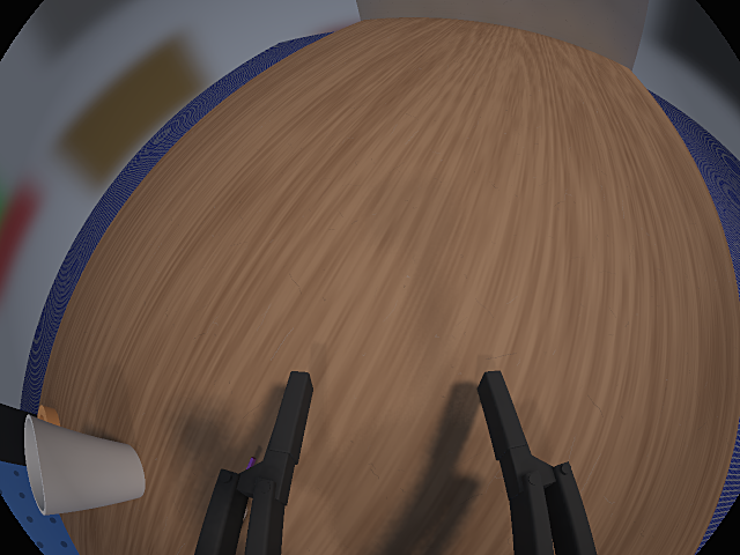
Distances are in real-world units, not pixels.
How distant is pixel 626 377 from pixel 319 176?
0.270 meters

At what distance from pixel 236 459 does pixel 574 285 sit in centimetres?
23.5

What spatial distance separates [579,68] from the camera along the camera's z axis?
0.920 ft

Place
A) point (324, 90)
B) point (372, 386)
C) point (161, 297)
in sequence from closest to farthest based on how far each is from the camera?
point (372, 386)
point (161, 297)
point (324, 90)

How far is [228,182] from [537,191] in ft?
0.943

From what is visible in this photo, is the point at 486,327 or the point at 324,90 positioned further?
the point at 324,90

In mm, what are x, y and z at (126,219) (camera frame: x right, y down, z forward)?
(-371, -89, 279)

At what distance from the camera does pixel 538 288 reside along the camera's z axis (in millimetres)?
137

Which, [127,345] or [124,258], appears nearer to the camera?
[127,345]

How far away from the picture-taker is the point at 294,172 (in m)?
0.222

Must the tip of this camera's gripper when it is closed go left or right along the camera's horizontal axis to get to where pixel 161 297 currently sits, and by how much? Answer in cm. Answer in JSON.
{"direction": "left", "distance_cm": 20.2}

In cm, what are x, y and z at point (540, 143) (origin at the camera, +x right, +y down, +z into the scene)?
(15.9, -12.5, 19.1)

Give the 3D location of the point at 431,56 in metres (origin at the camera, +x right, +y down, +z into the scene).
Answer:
(0.101, -0.362, 0.322)

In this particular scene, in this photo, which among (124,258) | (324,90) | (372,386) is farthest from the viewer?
(324,90)

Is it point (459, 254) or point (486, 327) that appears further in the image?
point (459, 254)

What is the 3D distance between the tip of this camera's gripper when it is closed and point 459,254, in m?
0.086

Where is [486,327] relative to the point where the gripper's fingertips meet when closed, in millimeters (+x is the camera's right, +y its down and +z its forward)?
(51, -21, 20)

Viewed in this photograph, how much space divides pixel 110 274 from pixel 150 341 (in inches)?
6.75

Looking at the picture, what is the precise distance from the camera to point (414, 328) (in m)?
0.142

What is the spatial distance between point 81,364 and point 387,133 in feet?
1.487

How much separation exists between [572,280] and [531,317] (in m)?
0.042

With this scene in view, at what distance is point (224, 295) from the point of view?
0.175m

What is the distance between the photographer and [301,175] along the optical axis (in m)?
0.218

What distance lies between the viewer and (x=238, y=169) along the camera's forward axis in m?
0.247

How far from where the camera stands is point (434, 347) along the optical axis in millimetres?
135

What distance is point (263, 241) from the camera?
191mm
